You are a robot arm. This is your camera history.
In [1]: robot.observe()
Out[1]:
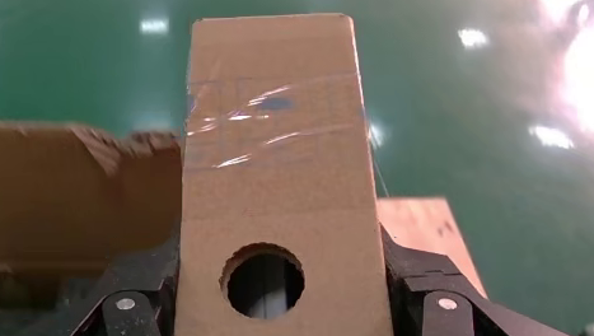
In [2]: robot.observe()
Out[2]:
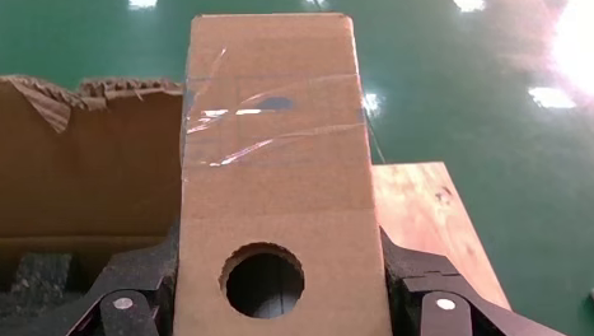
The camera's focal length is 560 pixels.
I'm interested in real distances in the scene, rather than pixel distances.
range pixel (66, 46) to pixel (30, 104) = 5.2 feet.
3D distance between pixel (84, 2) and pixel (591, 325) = 6.0 feet.
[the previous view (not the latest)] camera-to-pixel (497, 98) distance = 6.8 feet.
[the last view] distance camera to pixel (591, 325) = 4.4 feet.
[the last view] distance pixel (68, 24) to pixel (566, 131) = 5.4 feet.
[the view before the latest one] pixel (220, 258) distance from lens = 0.4 feet.
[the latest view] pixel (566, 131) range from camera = 5.9 feet.
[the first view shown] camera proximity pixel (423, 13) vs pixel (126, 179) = Pixel (126, 179).
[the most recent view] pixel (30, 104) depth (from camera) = 1.1 feet.
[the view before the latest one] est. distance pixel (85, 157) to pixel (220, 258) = 1.0 feet.
